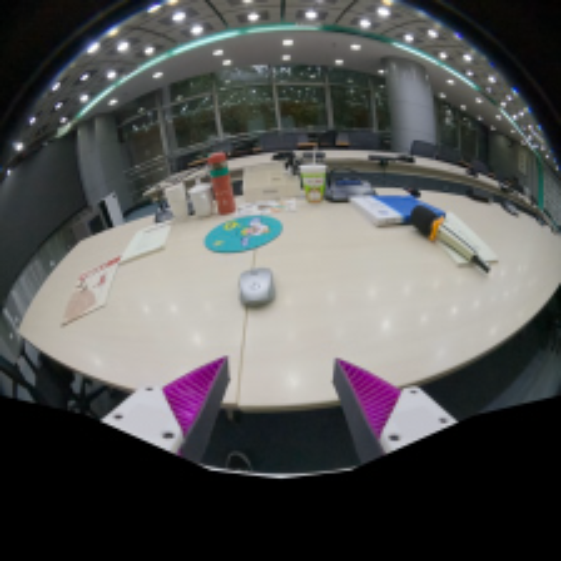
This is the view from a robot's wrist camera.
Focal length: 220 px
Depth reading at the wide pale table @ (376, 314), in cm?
32.1
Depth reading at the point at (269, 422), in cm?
90.5
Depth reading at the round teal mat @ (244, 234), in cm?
58.7
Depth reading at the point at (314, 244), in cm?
50.8
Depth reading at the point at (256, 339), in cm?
31.1
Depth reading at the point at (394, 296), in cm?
34.4
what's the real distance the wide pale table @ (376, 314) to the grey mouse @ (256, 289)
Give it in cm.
19.9
